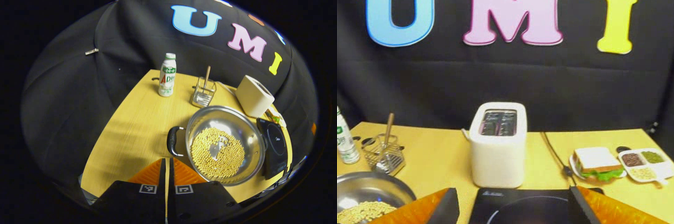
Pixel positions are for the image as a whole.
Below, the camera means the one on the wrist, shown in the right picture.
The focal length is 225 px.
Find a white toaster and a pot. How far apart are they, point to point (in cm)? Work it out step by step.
White toaster: pixel (498, 143), depth: about 45.0 cm
Pot: pixel (344, 188), depth: about 36.5 cm
Difference in the image plane: about 39.2 cm
Depth difference = 45.0 - 36.5 = 8.5 cm
Distance = sqrt(difference in the image plane^2 + depth difference^2) = sqrt(39.2^2 + 8.5^2) = 40.1 cm
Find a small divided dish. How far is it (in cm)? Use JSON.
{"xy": [645, 164], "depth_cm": 51.9}
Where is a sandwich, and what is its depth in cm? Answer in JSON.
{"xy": [596, 162], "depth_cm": 52.3}
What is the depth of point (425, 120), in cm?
89.3
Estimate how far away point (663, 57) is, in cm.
87.8
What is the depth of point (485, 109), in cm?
62.0
